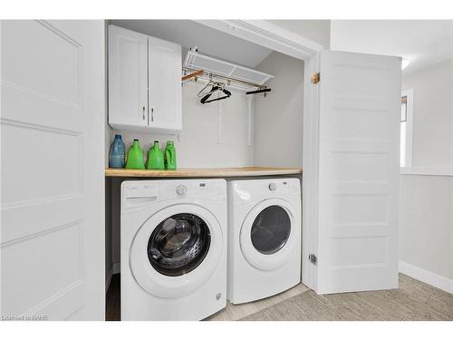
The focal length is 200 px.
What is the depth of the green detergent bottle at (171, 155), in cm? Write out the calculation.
Edge pixels: (170, 140), (170, 170)
True span ≈ 28.7 cm
Span in pixels = 170 − 140 = 30 px
Distance = focal length × true span ÷ span in pixels = 200 × 28.7 ÷ 30 = 191.3 cm
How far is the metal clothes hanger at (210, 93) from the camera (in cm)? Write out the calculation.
Edge pixels: (199, 101), (231, 94)
True span ≈ 36.2 cm
Span in pixels = √((231 − 199)² + (101 − 94)²) = 33 px
Distance = focal length × true span ÷ span in pixels = 200 × 36.2 ÷ 33 = 219.4 cm
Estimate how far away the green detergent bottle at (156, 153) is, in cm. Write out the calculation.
Edge pixels: (155, 140), (155, 169)
True span ≈ 27.4 cm
Span in pixels = 169 − 140 = 29 px
Distance = focal length × true span ÷ span in pixels = 200 × 27.4 ÷ 29 = 189.0 cm
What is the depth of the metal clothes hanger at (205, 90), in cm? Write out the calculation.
Edge pixels: (213, 80), (198, 97)
True span ≈ 26.4 cm
Span in pixels = √((213 − 198)² + (97 − 80)²) = 23 px
Distance = focal length × true span ÷ span in pixels = 200 × 26.4 ÷ 23 = 229.6 cm
